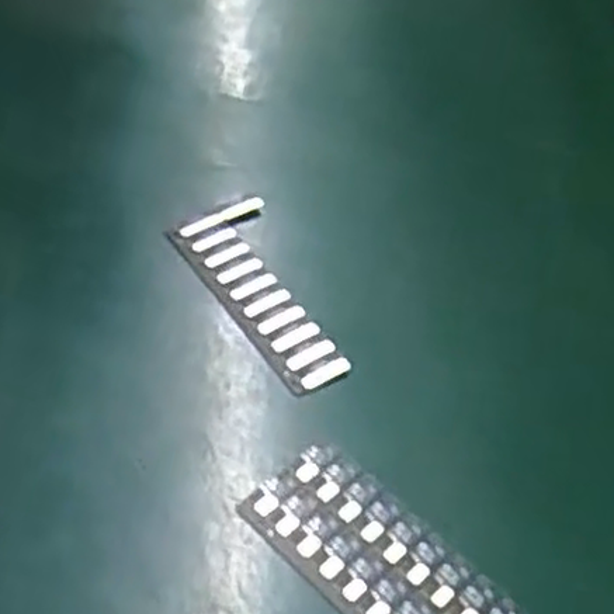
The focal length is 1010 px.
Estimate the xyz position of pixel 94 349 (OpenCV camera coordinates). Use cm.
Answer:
(-8.1, 1.6, 37.9)

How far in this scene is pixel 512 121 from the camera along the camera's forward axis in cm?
48.0

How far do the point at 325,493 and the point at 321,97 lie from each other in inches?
8.53

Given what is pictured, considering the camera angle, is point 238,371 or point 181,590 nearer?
point 181,590

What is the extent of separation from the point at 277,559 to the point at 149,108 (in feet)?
0.85

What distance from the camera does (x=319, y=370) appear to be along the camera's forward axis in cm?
37.3

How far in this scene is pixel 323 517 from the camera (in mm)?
336

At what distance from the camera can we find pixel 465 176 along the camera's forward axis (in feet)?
1.51

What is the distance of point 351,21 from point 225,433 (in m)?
0.26

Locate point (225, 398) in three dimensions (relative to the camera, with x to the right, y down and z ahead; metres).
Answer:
(-0.030, 0.033, 0.363)

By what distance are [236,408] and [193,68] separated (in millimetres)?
218

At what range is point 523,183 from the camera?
0.47 metres

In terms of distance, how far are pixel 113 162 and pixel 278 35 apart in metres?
0.12

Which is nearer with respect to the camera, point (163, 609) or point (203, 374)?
point (163, 609)

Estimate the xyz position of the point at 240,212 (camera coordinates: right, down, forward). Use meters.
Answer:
(-0.028, -0.040, 0.425)

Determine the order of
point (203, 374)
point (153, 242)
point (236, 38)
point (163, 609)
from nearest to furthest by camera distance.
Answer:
point (163, 609)
point (203, 374)
point (153, 242)
point (236, 38)

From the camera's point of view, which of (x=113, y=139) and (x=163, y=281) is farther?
(x=113, y=139)

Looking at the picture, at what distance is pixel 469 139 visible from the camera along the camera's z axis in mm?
468

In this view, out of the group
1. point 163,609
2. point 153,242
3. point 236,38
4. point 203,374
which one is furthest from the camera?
point 236,38

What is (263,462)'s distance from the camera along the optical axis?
34.7 centimetres

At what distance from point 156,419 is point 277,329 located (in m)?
0.06

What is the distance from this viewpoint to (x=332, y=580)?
0.32 metres

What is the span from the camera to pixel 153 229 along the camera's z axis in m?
0.42
